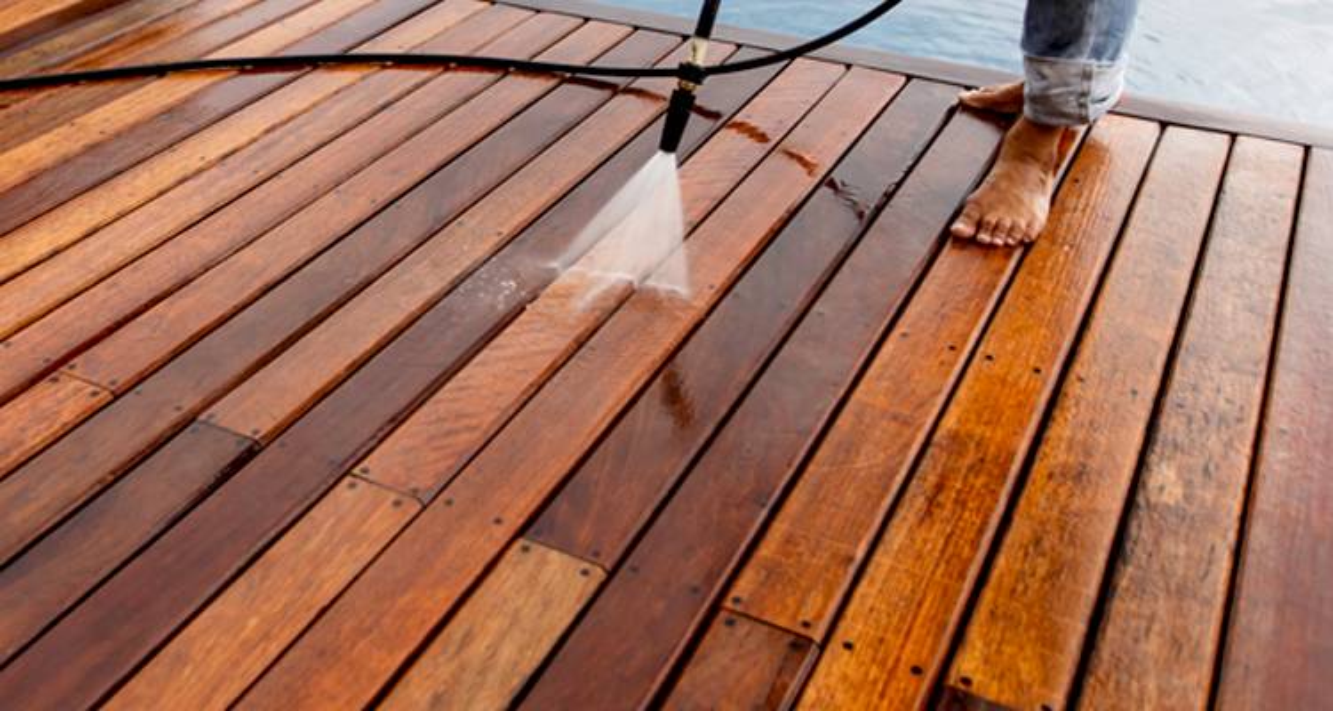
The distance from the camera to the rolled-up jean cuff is 11ft.
